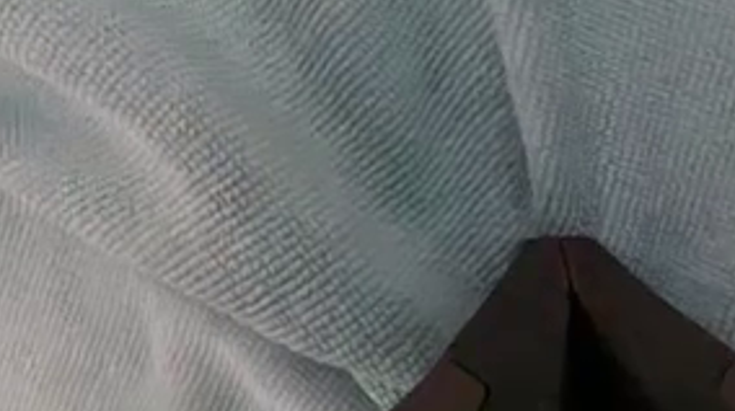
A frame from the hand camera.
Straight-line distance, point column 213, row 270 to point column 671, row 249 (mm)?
About 57mm.
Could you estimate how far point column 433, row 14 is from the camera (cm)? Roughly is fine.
About 10cm.
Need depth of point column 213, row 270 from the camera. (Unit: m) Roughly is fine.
About 0.11m.
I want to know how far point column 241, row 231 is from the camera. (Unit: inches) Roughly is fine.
About 4in.
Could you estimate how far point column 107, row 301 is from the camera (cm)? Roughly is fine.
About 12cm.
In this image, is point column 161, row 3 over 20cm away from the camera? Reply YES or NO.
NO.
